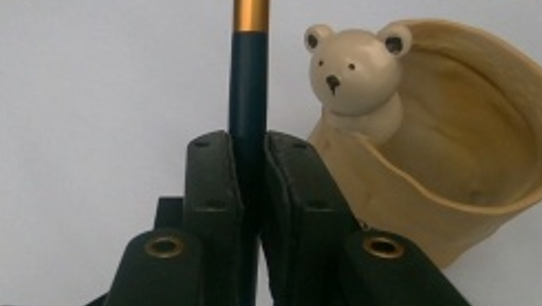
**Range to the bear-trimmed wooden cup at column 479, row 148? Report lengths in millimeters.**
215 millimeters

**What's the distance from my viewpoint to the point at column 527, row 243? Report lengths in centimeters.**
22.6 centimeters

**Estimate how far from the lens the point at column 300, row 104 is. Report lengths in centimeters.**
25.8 centimeters

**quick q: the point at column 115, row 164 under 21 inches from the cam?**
yes

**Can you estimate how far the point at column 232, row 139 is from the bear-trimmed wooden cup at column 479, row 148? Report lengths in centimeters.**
15.6 centimeters

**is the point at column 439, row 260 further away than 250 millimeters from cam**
no

